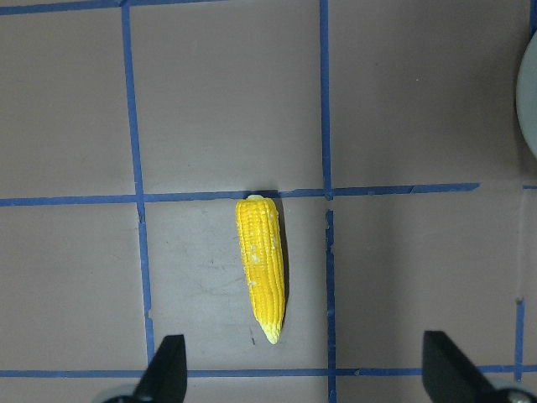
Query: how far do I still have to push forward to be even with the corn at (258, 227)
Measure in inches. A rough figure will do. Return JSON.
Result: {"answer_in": 11}
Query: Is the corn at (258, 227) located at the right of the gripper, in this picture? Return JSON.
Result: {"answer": false}
